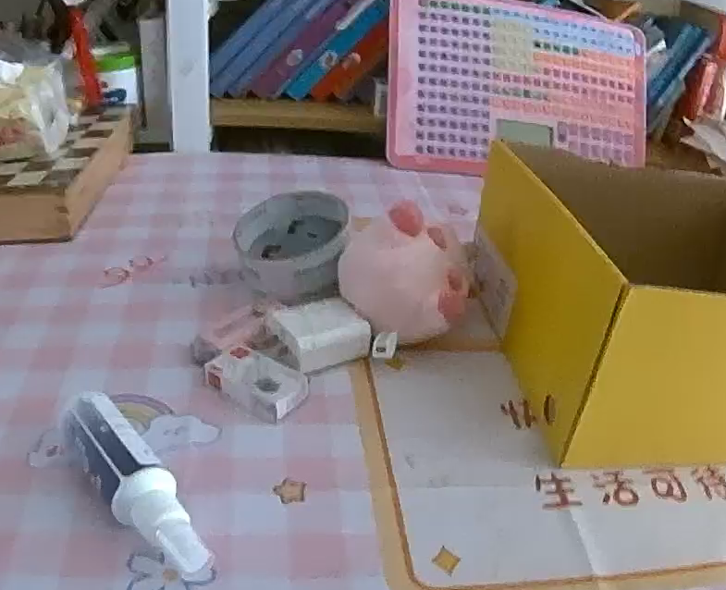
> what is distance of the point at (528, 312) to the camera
Depth: 42.5 centimetres.
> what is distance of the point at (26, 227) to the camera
Depth: 54.2 centimetres.
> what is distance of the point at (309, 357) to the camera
Depth: 41.3 centimetres.
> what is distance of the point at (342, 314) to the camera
Depth: 43.3 centimetres.
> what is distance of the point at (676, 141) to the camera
Depth: 89.0 centimetres.
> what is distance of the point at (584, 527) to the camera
Depth: 33.3 centimetres.
